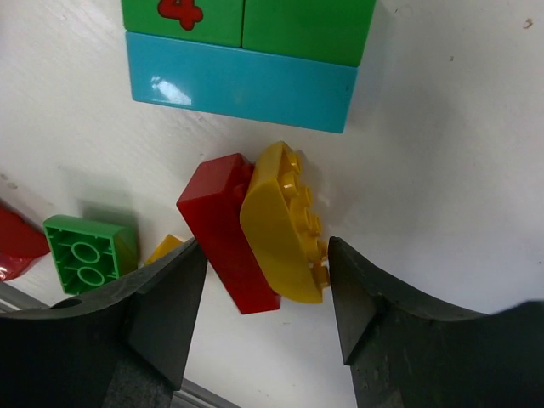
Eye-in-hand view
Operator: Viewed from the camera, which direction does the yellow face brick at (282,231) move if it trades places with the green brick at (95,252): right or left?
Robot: left
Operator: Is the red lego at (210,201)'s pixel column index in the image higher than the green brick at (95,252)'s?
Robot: yes
